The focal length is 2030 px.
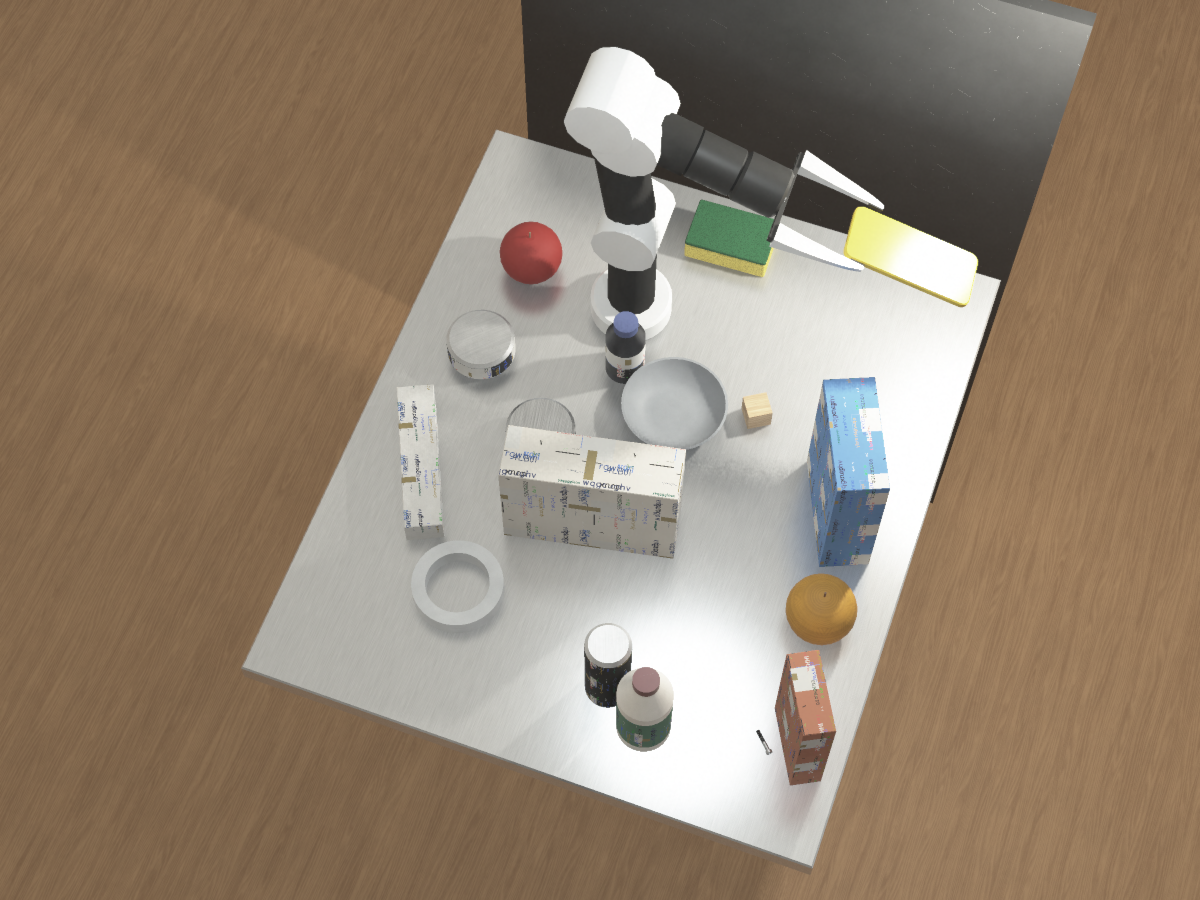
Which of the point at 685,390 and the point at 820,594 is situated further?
the point at 685,390

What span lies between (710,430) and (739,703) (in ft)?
1.142

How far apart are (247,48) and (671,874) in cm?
179.5

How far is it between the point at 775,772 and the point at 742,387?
1.637ft

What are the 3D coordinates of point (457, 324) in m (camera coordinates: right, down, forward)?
(-0.177, -0.156, 2.530)

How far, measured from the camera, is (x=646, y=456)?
2.304 m

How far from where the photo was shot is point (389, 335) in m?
3.612

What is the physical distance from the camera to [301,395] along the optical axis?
140.02 inches

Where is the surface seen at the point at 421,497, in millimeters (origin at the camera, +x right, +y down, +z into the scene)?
(-212, 57, 2419)

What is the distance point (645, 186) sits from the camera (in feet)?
7.603

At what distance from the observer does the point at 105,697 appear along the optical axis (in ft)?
10.825

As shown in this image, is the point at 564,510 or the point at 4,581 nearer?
the point at 564,510

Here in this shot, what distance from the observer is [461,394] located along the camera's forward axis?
99.38 inches

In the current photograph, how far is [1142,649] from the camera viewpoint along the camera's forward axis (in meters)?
3.339

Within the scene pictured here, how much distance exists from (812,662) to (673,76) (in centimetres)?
89.8

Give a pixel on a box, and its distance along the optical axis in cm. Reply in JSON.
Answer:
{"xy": [420, 462], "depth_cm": 244.0}

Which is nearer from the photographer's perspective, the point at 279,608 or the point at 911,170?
the point at 279,608

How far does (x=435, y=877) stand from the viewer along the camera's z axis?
3164 mm
